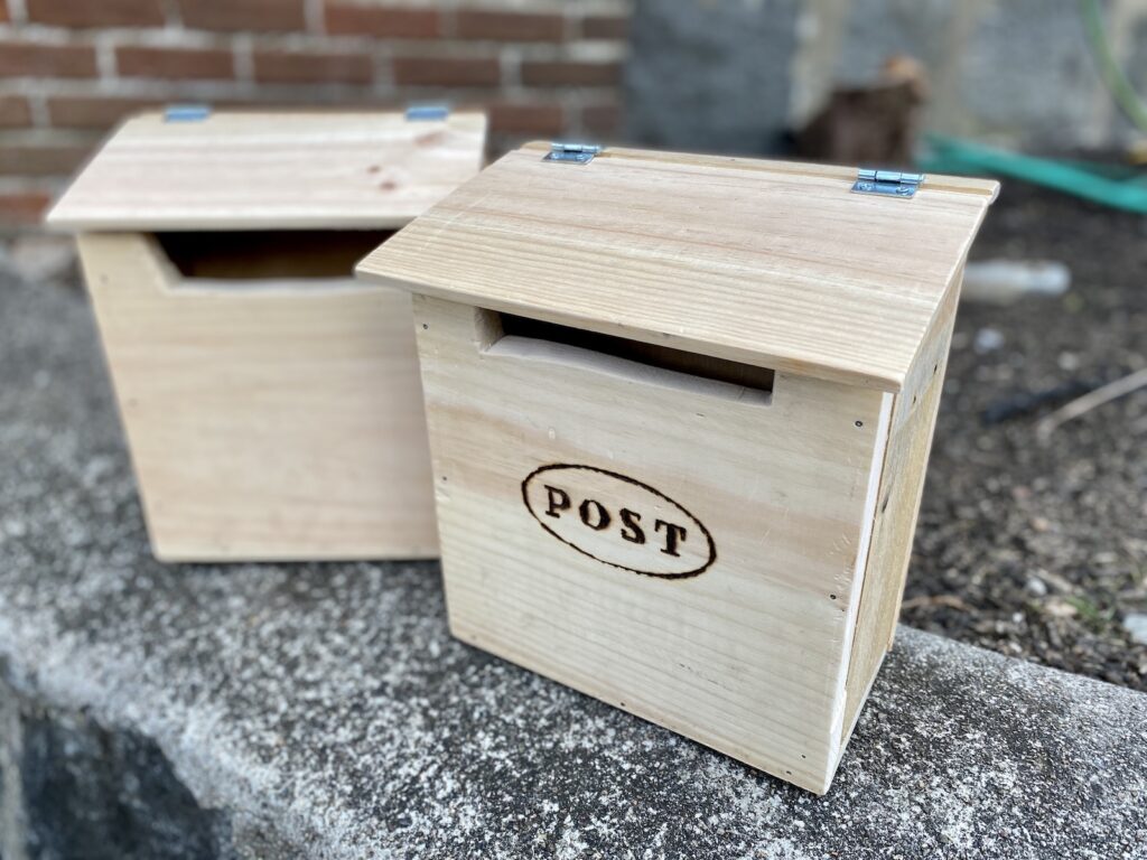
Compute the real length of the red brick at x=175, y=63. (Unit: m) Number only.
0.20

